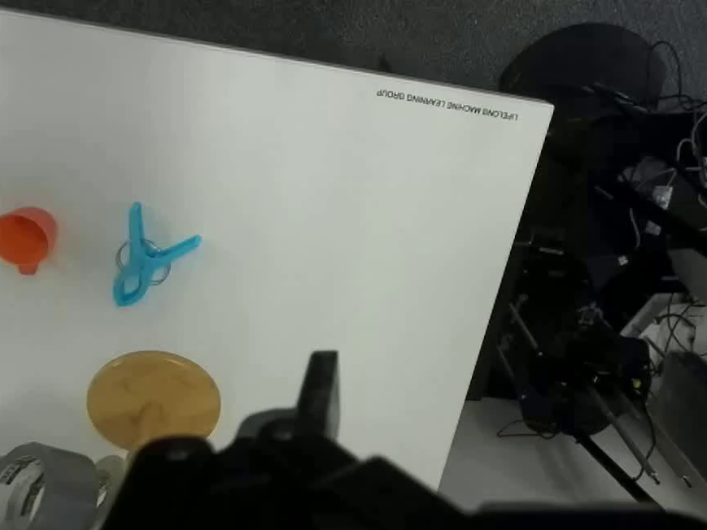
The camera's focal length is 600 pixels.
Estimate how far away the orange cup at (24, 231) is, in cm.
61.9
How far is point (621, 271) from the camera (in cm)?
152.8
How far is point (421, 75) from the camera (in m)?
1.34
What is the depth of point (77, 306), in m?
0.69
